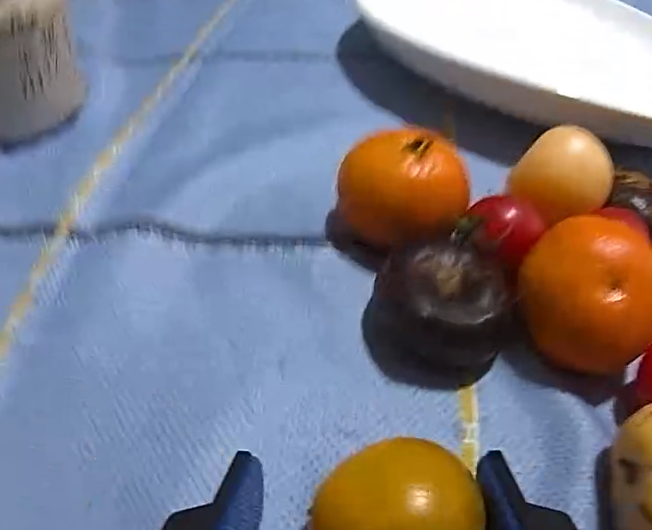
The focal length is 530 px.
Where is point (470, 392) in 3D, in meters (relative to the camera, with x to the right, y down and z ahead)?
(0.042, 0.037, 0.147)

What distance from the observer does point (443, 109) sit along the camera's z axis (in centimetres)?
26.1

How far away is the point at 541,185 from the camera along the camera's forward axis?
0.17 m

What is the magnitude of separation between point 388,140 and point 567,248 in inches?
2.72

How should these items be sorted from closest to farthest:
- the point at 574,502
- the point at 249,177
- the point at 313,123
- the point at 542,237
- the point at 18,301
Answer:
the point at 574,502
the point at 542,237
the point at 18,301
the point at 249,177
the point at 313,123

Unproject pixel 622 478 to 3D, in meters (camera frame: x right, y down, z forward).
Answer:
(0.071, 0.050, 0.105)

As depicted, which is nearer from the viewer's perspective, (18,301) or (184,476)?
(184,476)

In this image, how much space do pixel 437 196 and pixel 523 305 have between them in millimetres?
44

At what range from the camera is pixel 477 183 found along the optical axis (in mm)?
217

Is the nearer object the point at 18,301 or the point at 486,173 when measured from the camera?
the point at 18,301

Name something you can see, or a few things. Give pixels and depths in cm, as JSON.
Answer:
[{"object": "white oval plate", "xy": [546, 54], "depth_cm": 31.0}, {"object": "counter", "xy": [116, 370], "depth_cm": 15.3}, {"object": "yellow-orange fruit", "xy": [399, 519], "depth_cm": 8.5}]

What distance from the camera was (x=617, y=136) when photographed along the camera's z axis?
8.34 inches

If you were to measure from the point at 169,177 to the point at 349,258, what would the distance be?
0.300 feet

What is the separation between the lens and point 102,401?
0.14m

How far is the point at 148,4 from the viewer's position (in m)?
0.40

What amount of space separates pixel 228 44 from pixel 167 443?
0.27m

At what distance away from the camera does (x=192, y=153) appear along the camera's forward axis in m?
0.23

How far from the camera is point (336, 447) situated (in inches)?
5.35
